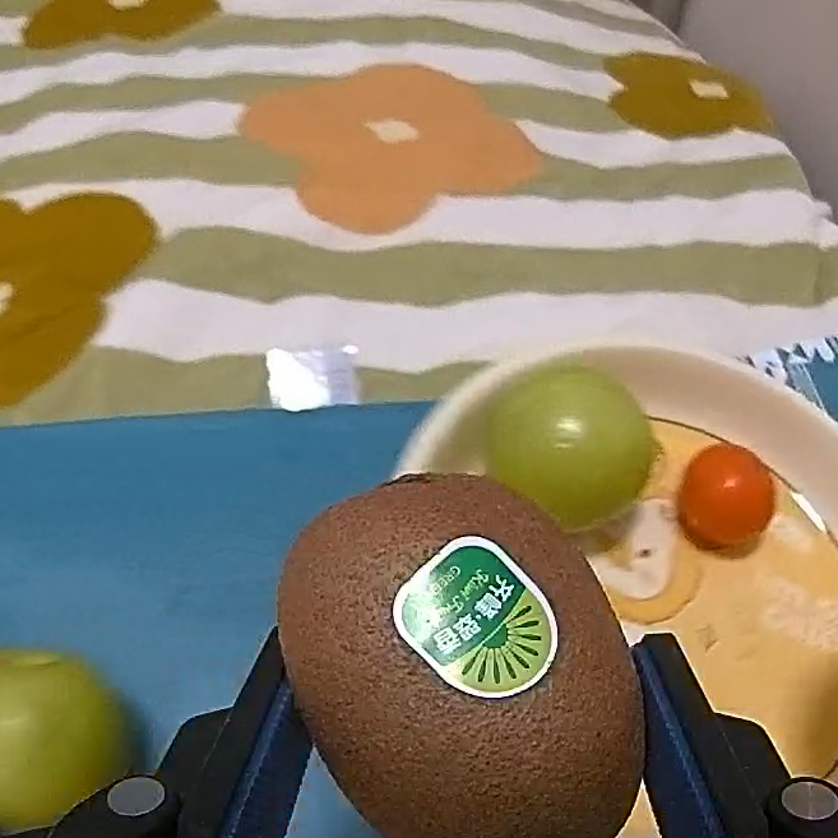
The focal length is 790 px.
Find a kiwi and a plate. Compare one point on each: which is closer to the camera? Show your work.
Kiwi: pixel (455, 654), depth ~ 9.4 cm
Plate: pixel (810, 632), depth ~ 26.4 cm
Compare the depths: 9.4 < 26.4
Closer to the camera: kiwi
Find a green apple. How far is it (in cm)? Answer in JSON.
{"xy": [31, 723], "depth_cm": 16.3}
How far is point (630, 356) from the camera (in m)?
0.29
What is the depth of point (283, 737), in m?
0.10
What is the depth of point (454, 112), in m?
0.76
